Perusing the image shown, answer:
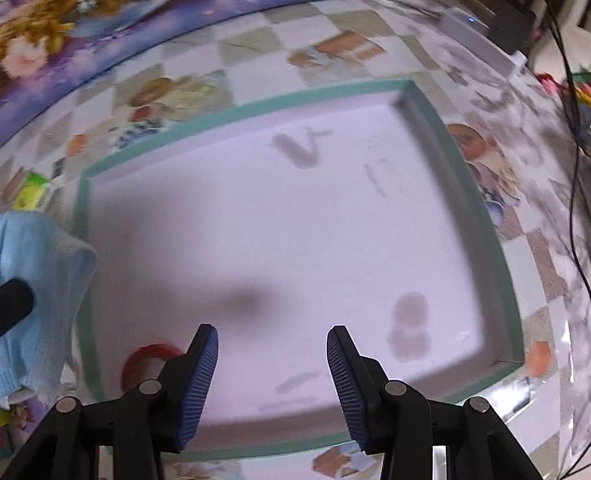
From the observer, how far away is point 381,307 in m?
0.182

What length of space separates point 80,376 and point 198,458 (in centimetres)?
13.2

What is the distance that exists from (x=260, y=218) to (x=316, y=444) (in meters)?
0.151

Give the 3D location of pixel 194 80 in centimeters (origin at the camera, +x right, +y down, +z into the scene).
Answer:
(-10.0, -16.5, 25.6)

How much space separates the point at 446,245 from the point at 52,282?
23.5cm

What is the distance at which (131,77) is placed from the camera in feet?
0.894

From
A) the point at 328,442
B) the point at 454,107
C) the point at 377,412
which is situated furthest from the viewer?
the point at 454,107

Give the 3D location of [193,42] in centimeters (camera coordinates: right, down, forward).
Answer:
(-11.7, -24.3, 28.1)

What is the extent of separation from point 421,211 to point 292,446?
0.177 meters

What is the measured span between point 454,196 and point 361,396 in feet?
0.581

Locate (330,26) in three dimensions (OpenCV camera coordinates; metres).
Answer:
(0.046, -0.245, 0.270)

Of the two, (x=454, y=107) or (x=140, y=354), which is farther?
(x=454, y=107)

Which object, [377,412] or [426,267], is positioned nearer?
[377,412]

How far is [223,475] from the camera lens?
0.502 feet

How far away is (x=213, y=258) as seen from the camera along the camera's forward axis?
0.648ft

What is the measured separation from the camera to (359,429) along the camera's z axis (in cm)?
6.8

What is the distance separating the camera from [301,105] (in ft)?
0.704

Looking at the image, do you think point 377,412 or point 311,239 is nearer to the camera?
point 377,412

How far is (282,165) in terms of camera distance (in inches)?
8.50

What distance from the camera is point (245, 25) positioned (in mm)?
282

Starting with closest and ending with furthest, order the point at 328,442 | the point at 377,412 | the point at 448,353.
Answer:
the point at 377,412, the point at 328,442, the point at 448,353

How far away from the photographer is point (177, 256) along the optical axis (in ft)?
0.654

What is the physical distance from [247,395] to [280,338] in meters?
0.044
